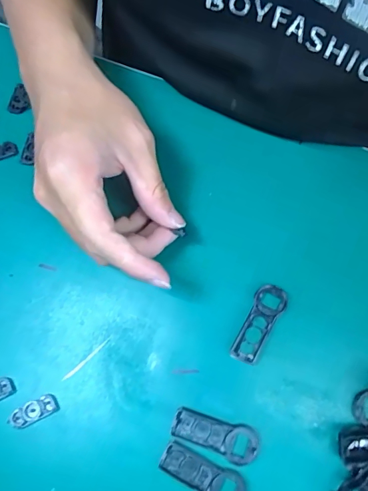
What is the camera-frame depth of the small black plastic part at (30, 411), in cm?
25.3
